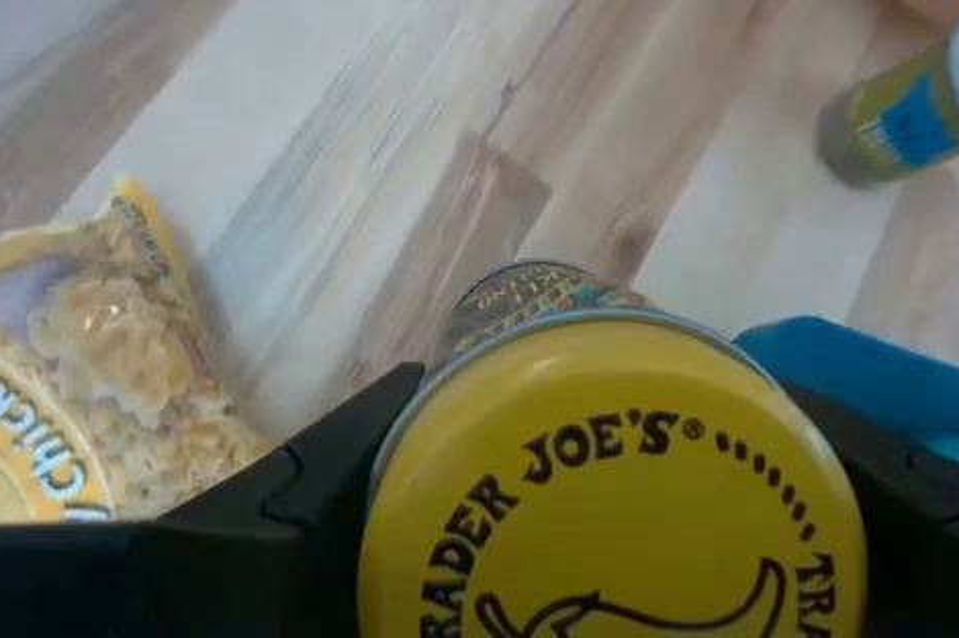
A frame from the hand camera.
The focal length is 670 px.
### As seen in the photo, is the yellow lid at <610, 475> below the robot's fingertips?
Yes.

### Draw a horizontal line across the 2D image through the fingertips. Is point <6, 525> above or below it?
In the 2D image, point <6, 525> is below the fingertips.

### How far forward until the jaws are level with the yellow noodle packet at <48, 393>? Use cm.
Roughly 4.6 cm.

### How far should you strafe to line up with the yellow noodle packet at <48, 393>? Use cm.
I'd say 12.8 cm left.

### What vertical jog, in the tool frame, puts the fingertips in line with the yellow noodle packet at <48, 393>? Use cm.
Move 2.7 cm down.

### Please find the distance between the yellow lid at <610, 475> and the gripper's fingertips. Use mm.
About 50 mm from the yellow lid at <610, 475>.

